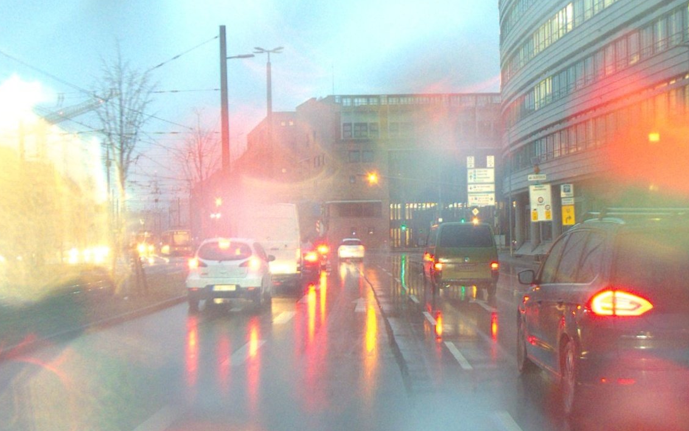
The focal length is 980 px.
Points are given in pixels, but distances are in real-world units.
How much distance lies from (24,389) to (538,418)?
5.56 m

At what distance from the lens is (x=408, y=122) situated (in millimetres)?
79403

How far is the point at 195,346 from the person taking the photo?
22.0m

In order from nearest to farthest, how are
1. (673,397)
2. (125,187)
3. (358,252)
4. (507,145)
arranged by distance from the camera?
(673,397)
(125,187)
(358,252)
(507,145)

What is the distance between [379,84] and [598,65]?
142ft

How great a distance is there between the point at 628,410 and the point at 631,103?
4013 cm

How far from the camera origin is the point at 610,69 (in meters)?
36.7

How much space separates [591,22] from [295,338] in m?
16.7

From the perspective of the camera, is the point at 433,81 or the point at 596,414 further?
the point at 433,81

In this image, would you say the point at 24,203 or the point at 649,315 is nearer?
the point at 649,315

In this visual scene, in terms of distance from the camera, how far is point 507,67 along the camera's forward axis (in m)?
77.9

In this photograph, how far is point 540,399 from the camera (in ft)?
23.9

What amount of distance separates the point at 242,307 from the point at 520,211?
3500cm

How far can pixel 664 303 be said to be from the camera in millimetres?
7324

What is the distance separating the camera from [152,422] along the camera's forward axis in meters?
8.48

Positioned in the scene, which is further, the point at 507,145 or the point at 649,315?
the point at 507,145

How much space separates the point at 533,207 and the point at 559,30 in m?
18.5

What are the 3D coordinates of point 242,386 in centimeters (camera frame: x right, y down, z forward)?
(-225, 360, 2184)

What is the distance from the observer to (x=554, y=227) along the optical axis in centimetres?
4645

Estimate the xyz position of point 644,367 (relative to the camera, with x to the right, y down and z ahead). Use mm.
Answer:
(2260, 1094, 7286)

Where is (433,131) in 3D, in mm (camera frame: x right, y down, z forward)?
(7140, -6428, 79225)

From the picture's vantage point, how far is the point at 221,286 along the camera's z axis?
22.1 metres

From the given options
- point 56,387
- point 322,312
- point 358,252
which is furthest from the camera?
point 358,252
